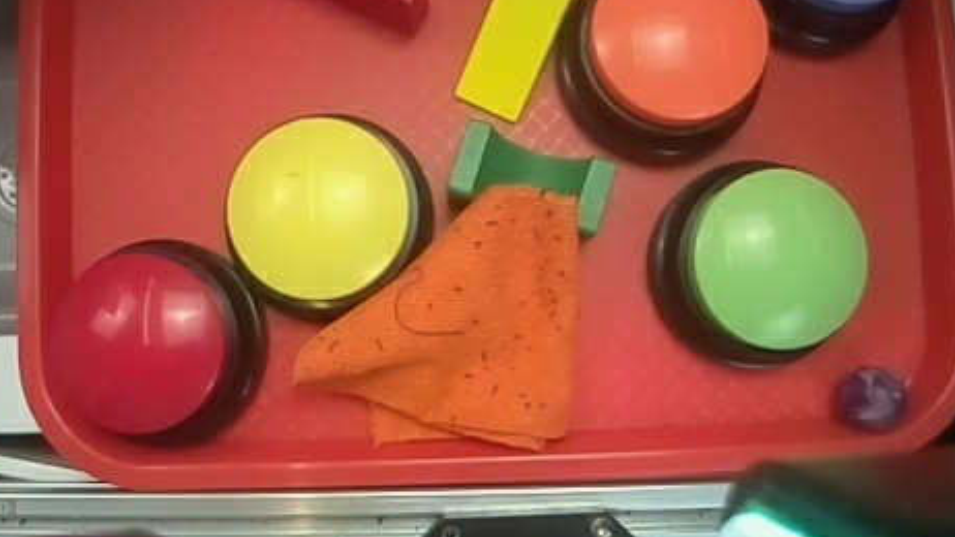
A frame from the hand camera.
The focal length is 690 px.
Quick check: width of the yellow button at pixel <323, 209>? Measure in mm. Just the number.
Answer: 76
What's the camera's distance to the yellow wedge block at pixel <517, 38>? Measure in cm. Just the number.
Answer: 27.8
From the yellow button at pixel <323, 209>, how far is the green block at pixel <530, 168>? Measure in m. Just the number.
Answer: 0.084
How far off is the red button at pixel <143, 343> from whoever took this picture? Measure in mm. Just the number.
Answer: 260
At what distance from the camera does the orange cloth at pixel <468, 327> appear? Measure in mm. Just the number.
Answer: 266
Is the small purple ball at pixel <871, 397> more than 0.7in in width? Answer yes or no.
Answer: Yes
